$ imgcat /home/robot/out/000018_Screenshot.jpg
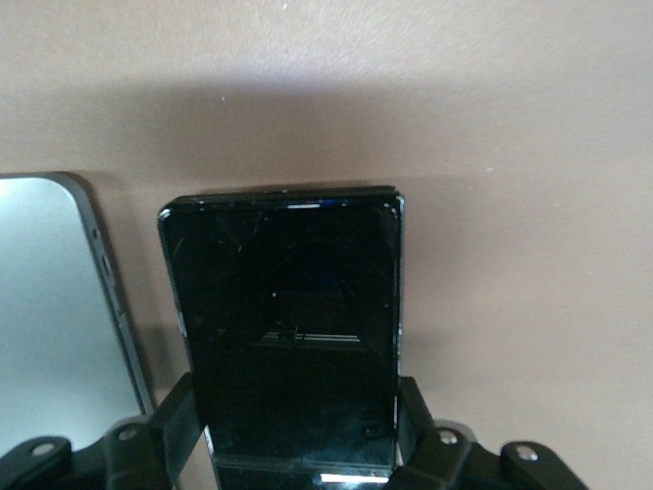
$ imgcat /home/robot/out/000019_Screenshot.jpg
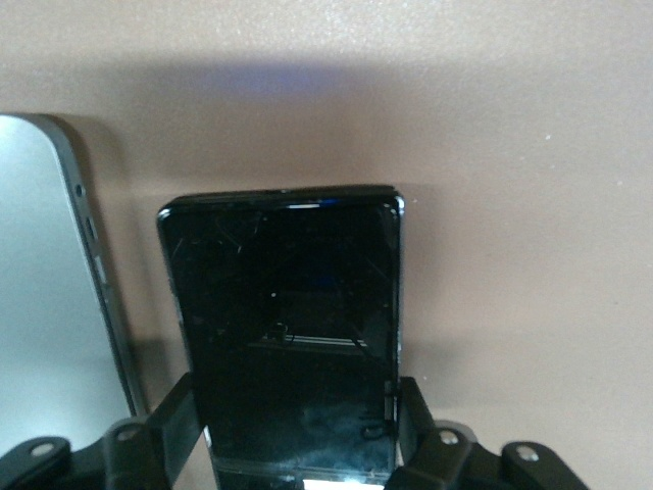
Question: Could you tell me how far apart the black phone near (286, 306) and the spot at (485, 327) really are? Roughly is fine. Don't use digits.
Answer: seventy-one millimetres

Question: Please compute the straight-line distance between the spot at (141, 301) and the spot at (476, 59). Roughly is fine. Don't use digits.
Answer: one hundred twenty-six millimetres

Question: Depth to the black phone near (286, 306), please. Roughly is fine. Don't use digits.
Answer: one hundred twenty-one millimetres

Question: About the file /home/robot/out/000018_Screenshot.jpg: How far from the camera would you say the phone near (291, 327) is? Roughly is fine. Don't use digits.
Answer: one hundred twenty-three millimetres

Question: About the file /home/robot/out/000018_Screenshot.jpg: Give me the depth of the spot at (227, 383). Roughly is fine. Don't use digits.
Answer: one hundred thirty-one millimetres

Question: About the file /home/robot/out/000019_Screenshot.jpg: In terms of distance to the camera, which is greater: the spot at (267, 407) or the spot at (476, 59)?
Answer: the spot at (267, 407)

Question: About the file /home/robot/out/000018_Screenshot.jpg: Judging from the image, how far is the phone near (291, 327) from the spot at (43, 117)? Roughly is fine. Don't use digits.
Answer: one hundred three millimetres

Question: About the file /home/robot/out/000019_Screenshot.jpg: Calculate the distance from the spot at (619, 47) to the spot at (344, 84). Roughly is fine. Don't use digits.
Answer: seventy-three millimetres

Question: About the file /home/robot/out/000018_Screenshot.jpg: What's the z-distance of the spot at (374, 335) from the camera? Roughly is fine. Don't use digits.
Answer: one hundred twenty-two millimetres

